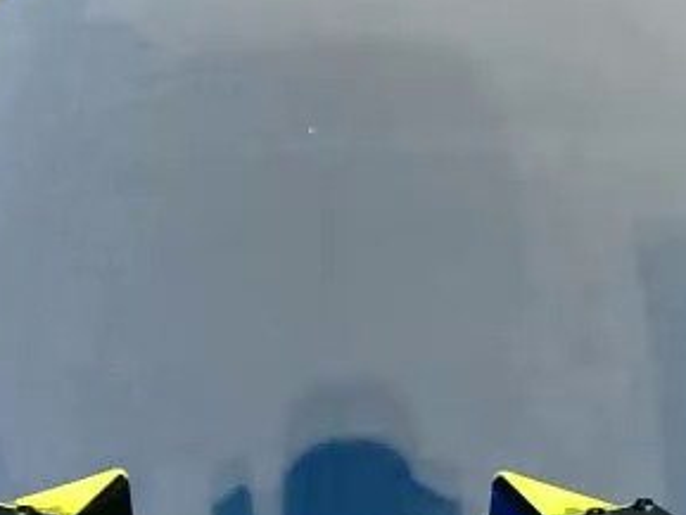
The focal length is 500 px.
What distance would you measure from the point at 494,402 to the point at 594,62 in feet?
0.83

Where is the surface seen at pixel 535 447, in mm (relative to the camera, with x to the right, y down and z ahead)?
(103, 98, 235)

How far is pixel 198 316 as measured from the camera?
26.2 cm

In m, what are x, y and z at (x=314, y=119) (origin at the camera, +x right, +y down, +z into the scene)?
(-0.017, -0.085, 0.299)

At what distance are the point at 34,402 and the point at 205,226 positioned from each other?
149mm

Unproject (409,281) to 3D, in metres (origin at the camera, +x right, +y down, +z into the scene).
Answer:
(0.036, 0.012, 0.265)

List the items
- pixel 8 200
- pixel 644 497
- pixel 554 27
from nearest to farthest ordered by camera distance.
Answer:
pixel 644 497 < pixel 8 200 < pixel 554 27

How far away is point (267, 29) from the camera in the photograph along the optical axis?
32.6 cm

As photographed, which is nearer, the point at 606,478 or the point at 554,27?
the point at 606,478

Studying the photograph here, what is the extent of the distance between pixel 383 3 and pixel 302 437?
0.30 m

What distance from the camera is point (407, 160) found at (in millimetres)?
289

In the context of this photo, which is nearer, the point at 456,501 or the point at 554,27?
the point at 456,501

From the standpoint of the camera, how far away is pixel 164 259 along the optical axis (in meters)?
0.27

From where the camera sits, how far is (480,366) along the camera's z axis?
25.0 cm

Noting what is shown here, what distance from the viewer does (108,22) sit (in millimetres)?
340

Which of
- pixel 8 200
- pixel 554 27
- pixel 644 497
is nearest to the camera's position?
pixel 644 497

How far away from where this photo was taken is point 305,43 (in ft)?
1.05

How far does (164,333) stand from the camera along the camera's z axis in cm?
25.9

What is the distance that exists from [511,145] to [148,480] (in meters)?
0.29

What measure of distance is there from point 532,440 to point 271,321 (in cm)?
15.3

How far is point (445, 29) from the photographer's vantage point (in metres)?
0.32

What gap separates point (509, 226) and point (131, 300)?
8.63 inches

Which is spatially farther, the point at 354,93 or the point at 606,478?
the point at 354,93
